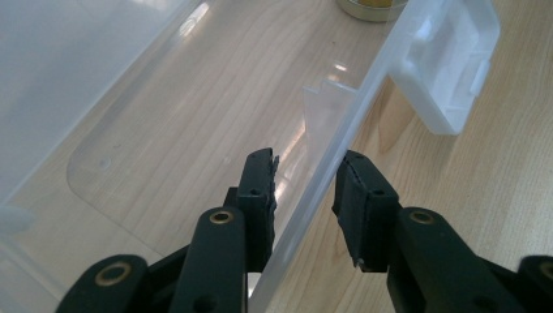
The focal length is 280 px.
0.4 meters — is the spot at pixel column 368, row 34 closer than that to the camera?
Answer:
yes
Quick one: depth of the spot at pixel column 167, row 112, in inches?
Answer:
8.3 inches
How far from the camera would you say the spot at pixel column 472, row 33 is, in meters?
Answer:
0.135 meters
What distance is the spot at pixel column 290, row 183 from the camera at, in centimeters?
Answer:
18.2 centimeters
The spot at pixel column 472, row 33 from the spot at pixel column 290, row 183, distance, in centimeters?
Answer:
12.4 centimeters
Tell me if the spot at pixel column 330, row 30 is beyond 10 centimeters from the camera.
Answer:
yes
